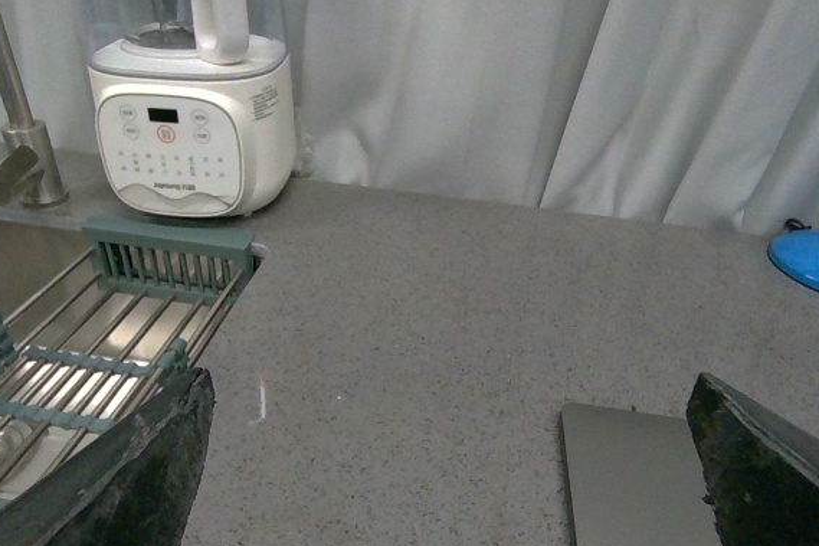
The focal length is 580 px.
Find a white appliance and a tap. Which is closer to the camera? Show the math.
White appliance: pixel (193, 110), depth ≈ 56.2 cm
Tap: pixel (26, 175), depth ≈ 62.7 cm
Comparison: 56.2 < 62.7
Closer: white appliance
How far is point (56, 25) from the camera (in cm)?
71.7
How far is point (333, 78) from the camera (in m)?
0.725
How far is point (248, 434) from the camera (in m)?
0.407
